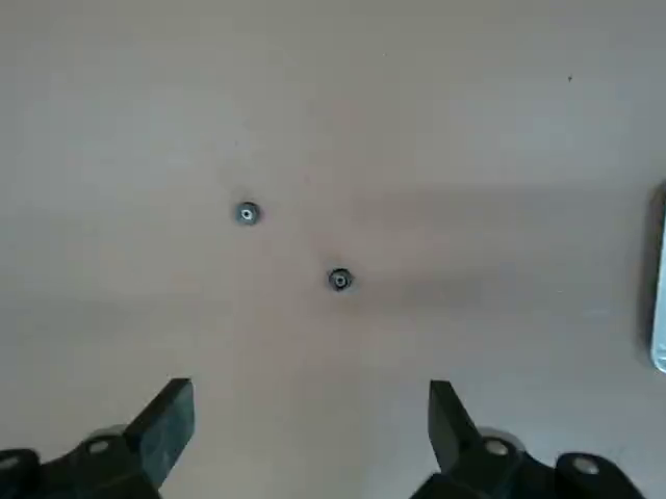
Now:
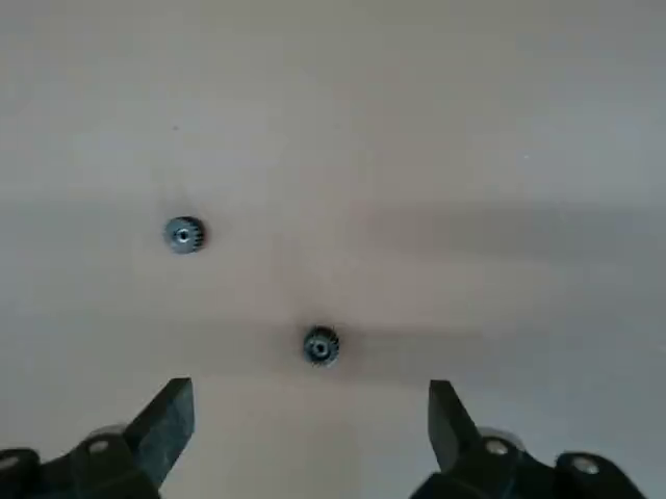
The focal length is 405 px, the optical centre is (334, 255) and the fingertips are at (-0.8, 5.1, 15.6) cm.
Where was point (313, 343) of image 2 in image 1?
[335, 277]
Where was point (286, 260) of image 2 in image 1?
[316, 226]
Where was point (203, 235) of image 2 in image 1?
[258, 213]
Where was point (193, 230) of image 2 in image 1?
[253, 210]
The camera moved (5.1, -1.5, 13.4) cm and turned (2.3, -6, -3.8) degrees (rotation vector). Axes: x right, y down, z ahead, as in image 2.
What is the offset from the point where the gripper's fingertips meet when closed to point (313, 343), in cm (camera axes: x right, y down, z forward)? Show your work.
Same point in image 1: (335, 277)
Lens distortion: small
Without the rotation = (335, 277) rotated by (-2.3, 6, 3.8) degrees = (376, 295)
Shift in x = 376 - 313 = 63 px
Pixels from centre = 376 - 334 = 42 px
Depth = (focal length * move right - pixels from centre * move ahead) / shift = (405 * 5.1 - 42 * 13.4) / 63 = (2065.5 - 562.8) / 63 = 1502.7 / 63 = 23.9 cm
Right of the camera = (x - centre x) * depth / focal length = (313 - 334) * 23.9 / 405 = -1.2 cm
Down from the camera = (y - centre y) * depth / focal length = (343 - 255) * 23.9 / 405 = 5.2 cm
From the fingertips = (right, down, depth) - fingertips = (-1.2, 5.2, 23.9) - (-0.8, 5.1, 15.6) = (-0.4, 0.1, 8.3) cm
Would the fingertips close on that exact spot? no
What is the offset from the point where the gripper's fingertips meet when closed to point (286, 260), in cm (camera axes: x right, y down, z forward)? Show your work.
Same point in image 1: (316, 226)
Lens distortion: small
Without the rotation = (316, 226) rotated by (-2.3, 6, 3.8) degrees = (360, 243)
Shift in x = 360 - 286 = 74 px
Pixels from centre = 360 - 334 = 26 px
Depth = (focal length * move right - pixels from centre * move ahead) / shift = (405 * 5.1 - 26 * 13.4) / 74 = (2065.5 - 348.4) / 74 = 1717.1 / 74 = 23.2 cm
Right of the camera = (x - centre x) * depth / focal length = (286 - 334) * 23.2 / 405 = -2.7 cm
Down from the camera = (y - centre y) * depth / focal length = (260 - 255) * 23.2 / 405 = 0.3 cm
From the fingertips = (right, down, depth) - fingertips = (-2.7, 0.3, 23.2) - (-0.8, 5.1, 15.6) = (-1.9, -4.8, 7.6) cm
Would the fingertips close on that exact spot? no
